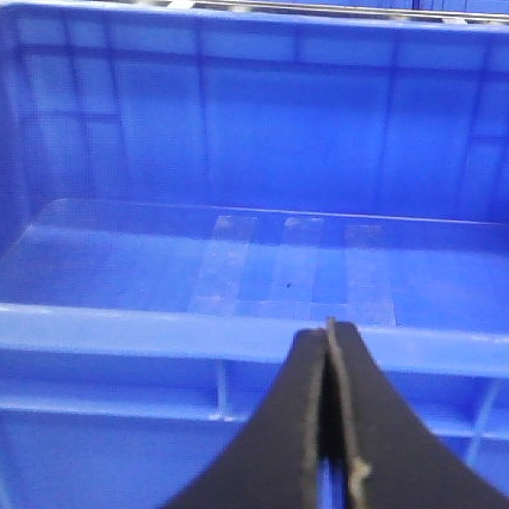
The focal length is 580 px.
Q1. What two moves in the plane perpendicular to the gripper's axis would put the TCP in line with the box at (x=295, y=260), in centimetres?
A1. left 1.7 centimetres, down 10.5 centimetres

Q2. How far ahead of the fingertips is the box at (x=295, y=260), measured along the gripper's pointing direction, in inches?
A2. approx. 10.7 inches

